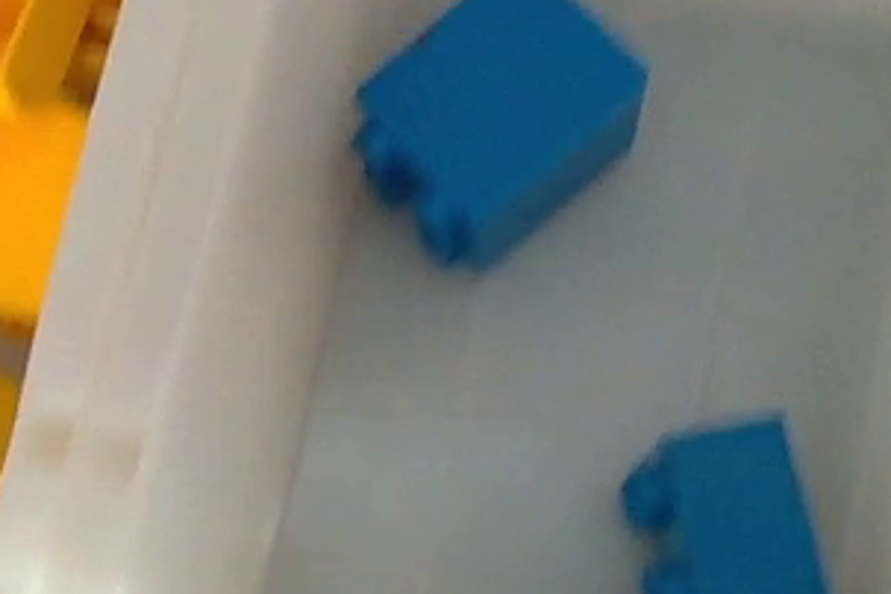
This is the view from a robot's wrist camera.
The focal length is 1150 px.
Input: With y measured upward from the image's bottom edge, which of the longer blue brick at pixel (x=742, y=577) or the squat blue brick at pixel (x=504, y=107) comes first when sorting by y ascending?
Output: the longer blue brick
Input: Cropping slivers off the image's upper edge, which object is lost sooner, the longer blue brick at pixel (x=742, y=577) or the squat blue brick at pixel (x=504, y=107)?
Output: the squat blue brick
Input: If this photo were cropped to just its right half, would most of the longer blue brick at pixel (x=742, y=577) survive the crop?
Output: yes
Input: To nest the squat blue brick at pixel (x=504, y=107) onto the longer blue brick at pixel (x=742, y=577), which horizontal direction must the squat blue brick at pixel (x=504, y=107) move as the camera sees it: left or right?
Output: right
